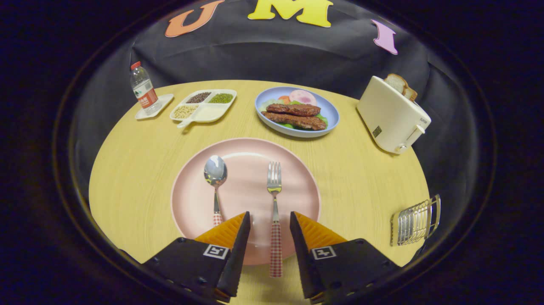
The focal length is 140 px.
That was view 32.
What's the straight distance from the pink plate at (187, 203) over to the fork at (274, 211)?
12.5cm
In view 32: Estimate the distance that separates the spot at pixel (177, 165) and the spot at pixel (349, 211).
30.9cm
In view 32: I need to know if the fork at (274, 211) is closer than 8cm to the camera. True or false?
False
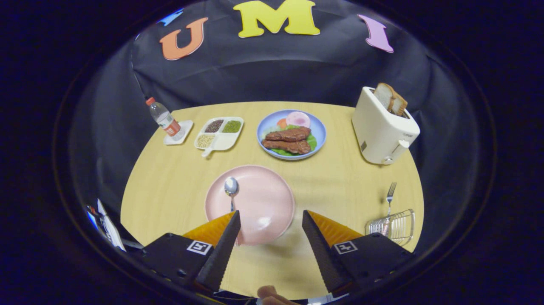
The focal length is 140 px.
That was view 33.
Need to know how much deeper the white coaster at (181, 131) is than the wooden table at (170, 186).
10.5cm
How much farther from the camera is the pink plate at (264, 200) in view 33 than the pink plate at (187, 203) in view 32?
14.0cm
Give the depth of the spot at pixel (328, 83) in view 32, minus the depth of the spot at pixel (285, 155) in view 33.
16.9cm
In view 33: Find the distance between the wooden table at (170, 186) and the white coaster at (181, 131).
24.3cm
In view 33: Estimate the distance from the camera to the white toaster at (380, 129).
24.3cm
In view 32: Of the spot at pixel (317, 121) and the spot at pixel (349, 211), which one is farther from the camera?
The spot at pixel (317, 121)
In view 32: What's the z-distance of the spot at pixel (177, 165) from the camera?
19.6cm
